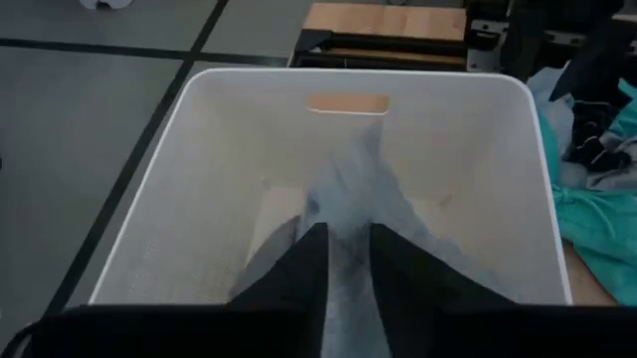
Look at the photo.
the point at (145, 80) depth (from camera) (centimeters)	182.0
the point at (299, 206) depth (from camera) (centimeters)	46.2
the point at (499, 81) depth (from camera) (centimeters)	26.3
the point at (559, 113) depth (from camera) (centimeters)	39.1
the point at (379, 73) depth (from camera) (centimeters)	28.3
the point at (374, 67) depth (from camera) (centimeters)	56.9
